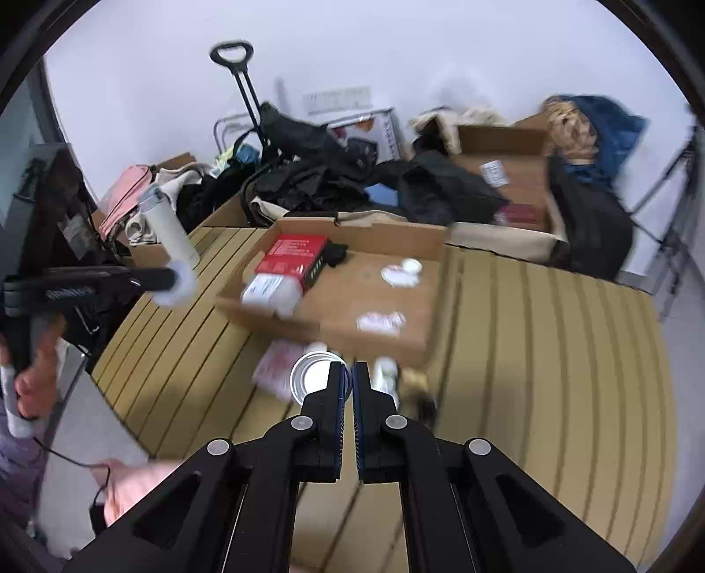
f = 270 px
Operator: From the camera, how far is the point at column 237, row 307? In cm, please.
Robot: 35.4
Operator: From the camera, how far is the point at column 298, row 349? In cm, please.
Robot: 35.7
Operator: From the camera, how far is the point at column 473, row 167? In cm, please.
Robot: 49.3
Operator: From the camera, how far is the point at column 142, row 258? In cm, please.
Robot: 78.0
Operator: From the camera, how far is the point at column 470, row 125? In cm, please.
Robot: 39.1
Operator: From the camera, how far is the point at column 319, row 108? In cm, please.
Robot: 79.8
